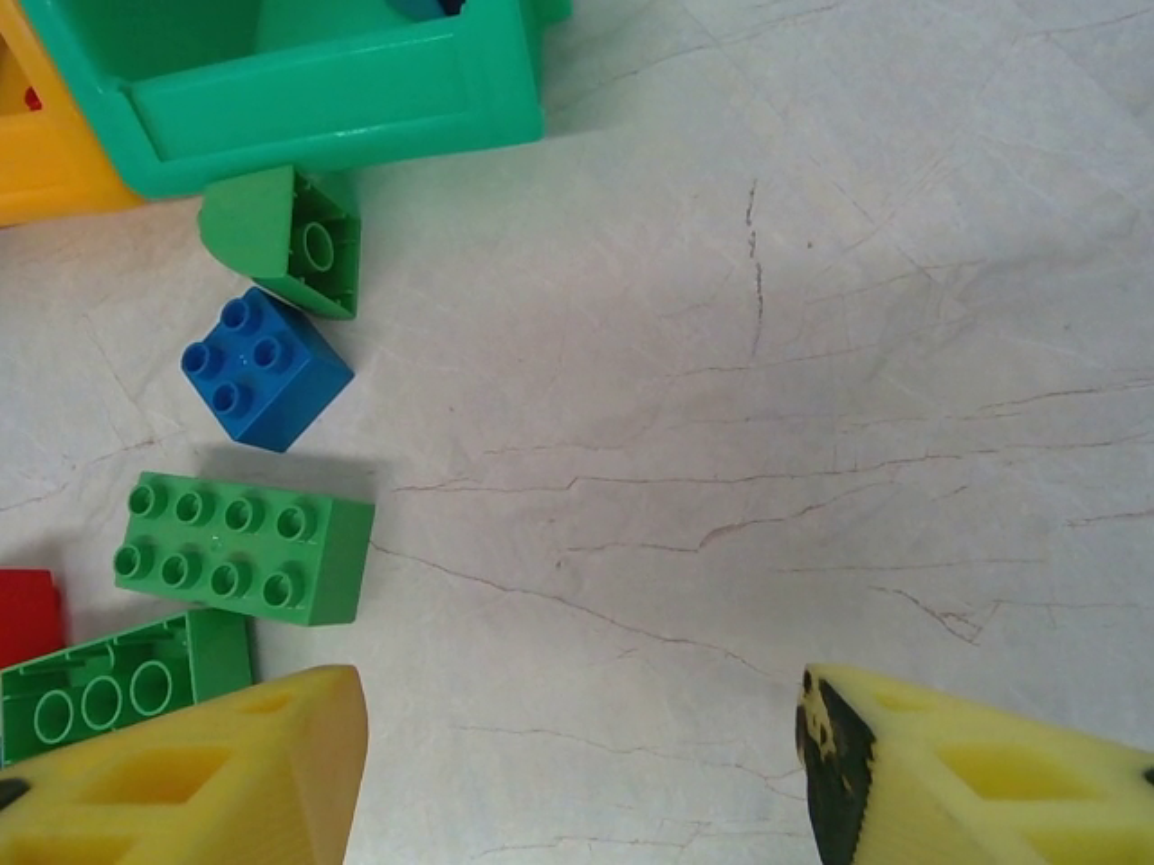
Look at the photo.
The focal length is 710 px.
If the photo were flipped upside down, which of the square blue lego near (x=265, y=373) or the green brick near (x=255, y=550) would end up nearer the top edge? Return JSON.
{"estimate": "the green brick"}
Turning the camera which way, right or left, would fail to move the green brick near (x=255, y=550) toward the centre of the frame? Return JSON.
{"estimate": "right"}
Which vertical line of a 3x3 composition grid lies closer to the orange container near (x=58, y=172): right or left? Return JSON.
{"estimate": "left"}
